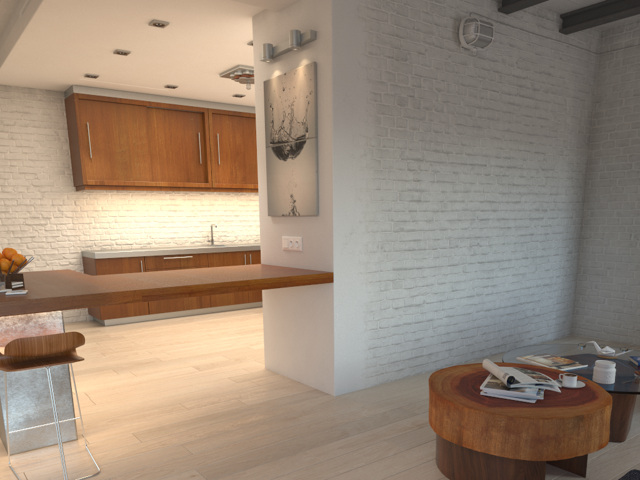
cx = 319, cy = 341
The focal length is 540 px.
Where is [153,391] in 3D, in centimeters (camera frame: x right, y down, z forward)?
(-129, 39, 422)

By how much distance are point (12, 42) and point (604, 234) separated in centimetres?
590

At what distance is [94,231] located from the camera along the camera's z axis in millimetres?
7048

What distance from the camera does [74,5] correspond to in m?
3.94

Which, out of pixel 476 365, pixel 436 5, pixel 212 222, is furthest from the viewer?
pixel 212 222

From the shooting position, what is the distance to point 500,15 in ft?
14.5

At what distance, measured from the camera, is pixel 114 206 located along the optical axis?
7.14m

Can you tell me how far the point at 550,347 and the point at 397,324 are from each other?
1.14 meters

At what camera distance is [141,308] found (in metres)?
6.98

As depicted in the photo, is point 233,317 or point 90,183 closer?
point 90,183

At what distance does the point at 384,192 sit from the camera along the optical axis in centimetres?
400

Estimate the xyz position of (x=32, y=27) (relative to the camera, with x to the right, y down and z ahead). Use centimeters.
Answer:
(-230, -252, 436)

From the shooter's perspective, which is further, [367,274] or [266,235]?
[266,235]

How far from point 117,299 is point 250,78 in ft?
12.3

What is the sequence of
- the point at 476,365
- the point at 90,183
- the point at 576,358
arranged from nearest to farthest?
the point at 476,365, the point at 576,358, the point at 90,183

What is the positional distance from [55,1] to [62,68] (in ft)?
6.24

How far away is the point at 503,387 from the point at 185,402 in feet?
7.53

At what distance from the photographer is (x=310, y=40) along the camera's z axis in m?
3.65

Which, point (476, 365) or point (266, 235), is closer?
point (476, 365)

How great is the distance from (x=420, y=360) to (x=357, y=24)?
8.27ft

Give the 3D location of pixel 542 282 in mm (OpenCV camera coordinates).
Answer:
(2224, -588, 5453)

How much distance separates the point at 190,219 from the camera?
7790 mm

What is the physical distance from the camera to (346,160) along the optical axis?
148 inches
